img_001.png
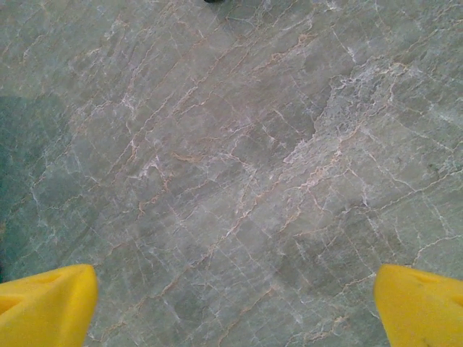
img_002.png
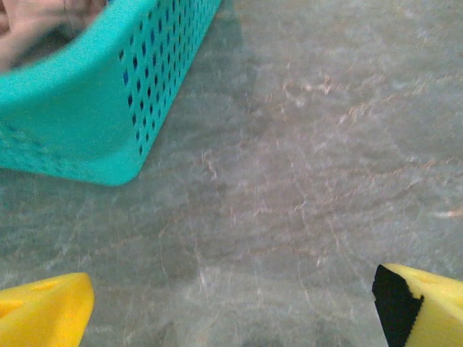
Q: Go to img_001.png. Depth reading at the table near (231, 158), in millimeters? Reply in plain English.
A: That's 213 mm.
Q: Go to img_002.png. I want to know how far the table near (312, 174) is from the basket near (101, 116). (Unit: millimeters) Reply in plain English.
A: Around 122 mm.
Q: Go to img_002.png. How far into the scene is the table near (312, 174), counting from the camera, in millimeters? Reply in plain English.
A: It's about 176 mm away.
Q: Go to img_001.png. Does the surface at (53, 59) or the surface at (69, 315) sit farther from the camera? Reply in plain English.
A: The surface at (53, 59) is more distant.
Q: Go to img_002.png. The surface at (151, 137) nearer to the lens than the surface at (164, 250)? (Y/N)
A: N.
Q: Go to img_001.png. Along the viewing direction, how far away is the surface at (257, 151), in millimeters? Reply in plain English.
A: Somewhere near 206 mm.
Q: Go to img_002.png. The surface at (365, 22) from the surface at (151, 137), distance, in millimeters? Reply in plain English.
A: ~229 mm
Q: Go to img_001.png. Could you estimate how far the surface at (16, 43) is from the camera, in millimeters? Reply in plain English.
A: Roughly 348 mm from the viewpoint.
